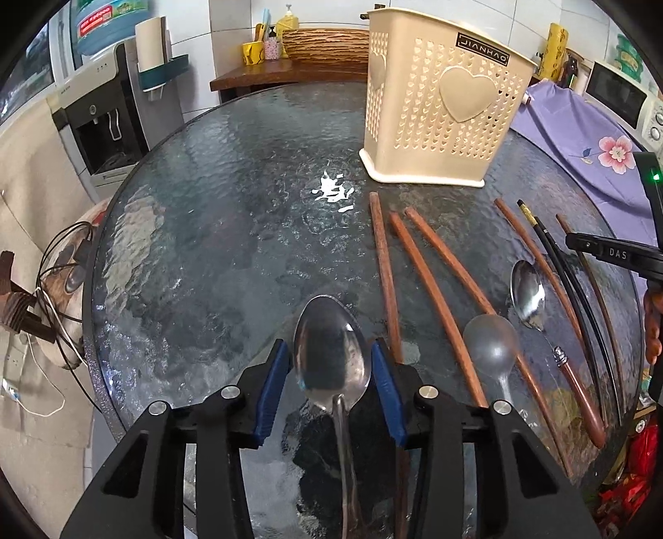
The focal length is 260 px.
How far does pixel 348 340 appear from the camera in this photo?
112mm

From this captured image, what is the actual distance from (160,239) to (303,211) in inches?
4.84

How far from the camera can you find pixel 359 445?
105 mm

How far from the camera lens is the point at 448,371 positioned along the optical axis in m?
0.13

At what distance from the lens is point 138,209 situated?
0.20 meters

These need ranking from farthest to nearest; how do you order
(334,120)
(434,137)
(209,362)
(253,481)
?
1. (334,120)
2. (434,137)
3. (209,362)
4. (253,481)

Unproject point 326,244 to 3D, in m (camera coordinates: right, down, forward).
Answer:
(-0.003, -0.023, 0.174)

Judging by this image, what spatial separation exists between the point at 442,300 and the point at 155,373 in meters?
0.18

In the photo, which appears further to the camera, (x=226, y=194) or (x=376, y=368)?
(x=226, y=194)

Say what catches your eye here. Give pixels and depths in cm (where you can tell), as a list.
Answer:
- grey spoon [491,340]: 12.5 cm
- black chopstick [581,292]
- water dispenser [103,120]
- beige cutlery holder [439,99]: 14.6 cm
- wood-handled spoon [528,294]: 13.3 cm
- glass table [207,232]

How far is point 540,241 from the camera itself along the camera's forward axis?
7.44 inches

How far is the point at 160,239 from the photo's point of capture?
175mm

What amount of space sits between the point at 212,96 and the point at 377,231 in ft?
2.91

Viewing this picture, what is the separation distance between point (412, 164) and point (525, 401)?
208 mm

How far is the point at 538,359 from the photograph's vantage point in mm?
126

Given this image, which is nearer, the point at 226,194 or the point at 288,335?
the point at 288,335

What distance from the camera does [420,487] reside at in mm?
42

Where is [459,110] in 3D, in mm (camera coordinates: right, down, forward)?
(104, -136, 152)
